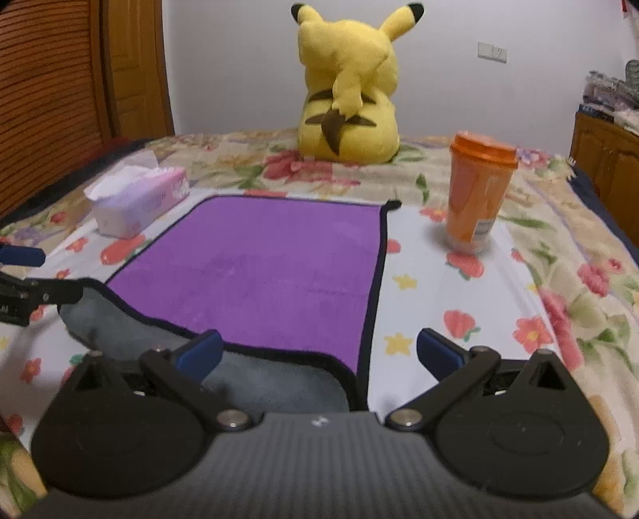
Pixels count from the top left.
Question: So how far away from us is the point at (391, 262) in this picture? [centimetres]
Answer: 31.4 centimetres

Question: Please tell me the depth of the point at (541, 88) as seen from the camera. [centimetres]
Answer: 108.0 centimetres

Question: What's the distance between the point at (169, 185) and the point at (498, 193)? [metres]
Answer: 0.467 metres

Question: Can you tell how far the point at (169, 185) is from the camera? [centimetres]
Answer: 42.4 centimetres

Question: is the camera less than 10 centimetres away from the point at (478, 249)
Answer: nope

